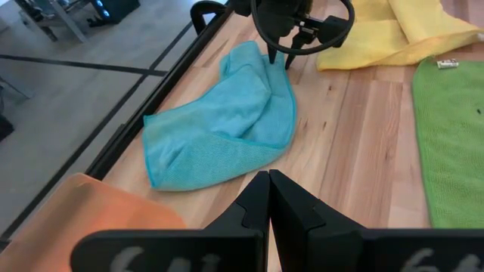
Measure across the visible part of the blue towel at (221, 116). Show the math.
Actual size ≈ 26.3 cm
Edges: (143, 146), (291, 90)
Apparent size = √((291 - 143)² + (146 - 90)²) = 158 px
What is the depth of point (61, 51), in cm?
285.3
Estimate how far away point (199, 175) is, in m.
0.336
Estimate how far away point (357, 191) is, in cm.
28.9
